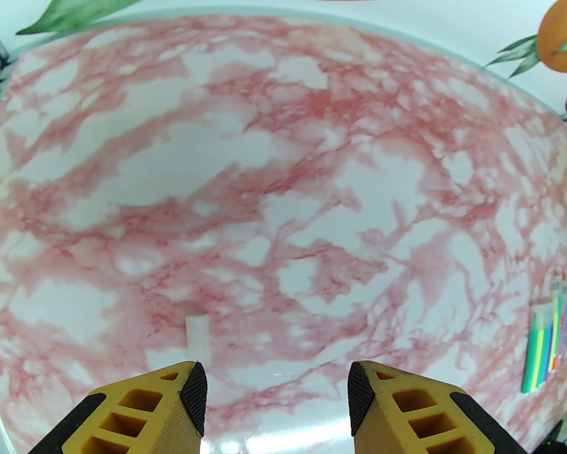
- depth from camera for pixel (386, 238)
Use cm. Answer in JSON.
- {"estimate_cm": 23.5}
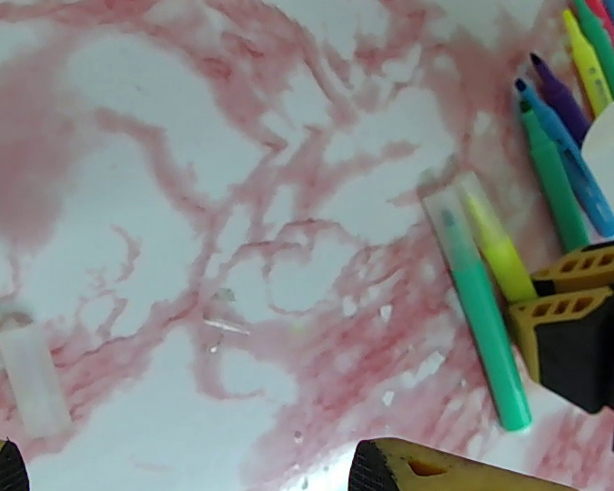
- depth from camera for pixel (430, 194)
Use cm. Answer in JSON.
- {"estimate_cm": 27.6}
